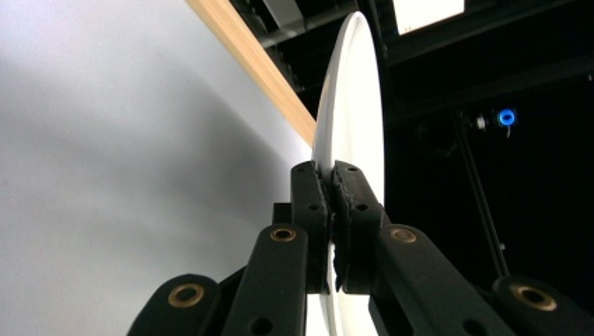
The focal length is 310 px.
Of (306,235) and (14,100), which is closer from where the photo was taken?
(306,235)

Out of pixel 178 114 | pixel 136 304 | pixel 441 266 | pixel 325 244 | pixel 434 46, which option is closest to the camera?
pixel 441 266

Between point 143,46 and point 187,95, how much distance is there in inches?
1.43

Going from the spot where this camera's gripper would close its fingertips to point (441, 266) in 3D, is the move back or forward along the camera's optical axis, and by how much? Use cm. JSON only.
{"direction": "back", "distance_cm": 5.3}

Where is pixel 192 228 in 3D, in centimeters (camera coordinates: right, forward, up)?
(-6.1, 17.7, -3.5)

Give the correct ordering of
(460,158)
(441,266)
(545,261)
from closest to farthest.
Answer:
(441,266) < (545,261) < (460,158)

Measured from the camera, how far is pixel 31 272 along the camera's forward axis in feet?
0.341

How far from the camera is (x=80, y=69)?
0.435 ft

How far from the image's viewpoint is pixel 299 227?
0.074 m

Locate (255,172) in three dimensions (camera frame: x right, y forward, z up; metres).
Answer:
(-0.035, 0.255, -0.004)

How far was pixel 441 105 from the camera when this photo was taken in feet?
4.978

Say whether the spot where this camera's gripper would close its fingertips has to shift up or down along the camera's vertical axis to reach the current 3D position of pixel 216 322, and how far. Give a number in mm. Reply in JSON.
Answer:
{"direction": "down", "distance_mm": 20}

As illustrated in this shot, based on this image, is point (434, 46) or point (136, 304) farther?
point (434, 46)

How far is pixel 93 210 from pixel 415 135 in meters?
1.584

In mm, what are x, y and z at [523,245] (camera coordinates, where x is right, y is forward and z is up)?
(916, 1221, -314)

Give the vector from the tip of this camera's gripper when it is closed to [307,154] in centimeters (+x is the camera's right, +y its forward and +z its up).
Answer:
(0.3, 25.8, 2.4)

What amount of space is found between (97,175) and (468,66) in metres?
1.787

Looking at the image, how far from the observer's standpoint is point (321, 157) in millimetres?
130

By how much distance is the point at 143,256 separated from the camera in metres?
0.144

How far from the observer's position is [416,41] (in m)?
1.656

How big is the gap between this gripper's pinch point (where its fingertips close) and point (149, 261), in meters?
0.095

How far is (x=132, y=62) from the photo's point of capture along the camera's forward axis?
15.9 cm

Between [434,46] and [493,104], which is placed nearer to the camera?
[493,104]

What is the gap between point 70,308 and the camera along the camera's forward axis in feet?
0.369

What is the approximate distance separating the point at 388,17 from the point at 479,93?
26.40 inches

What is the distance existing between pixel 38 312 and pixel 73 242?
25mm

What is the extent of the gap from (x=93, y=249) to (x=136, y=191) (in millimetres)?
33
